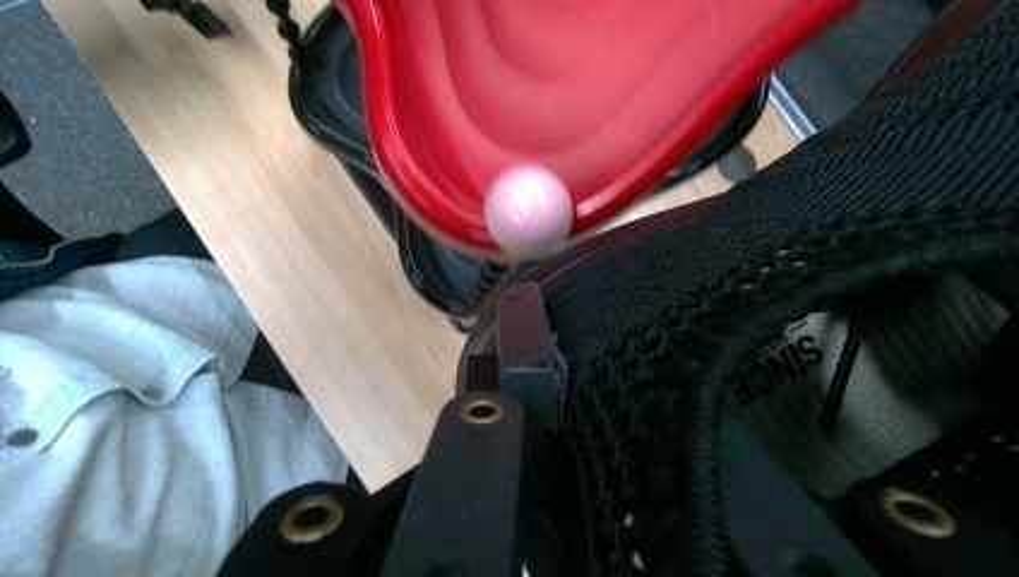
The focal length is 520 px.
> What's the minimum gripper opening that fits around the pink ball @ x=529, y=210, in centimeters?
Approx. 3.3 centimeters
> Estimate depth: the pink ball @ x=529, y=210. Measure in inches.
Approx. 7.4 inches
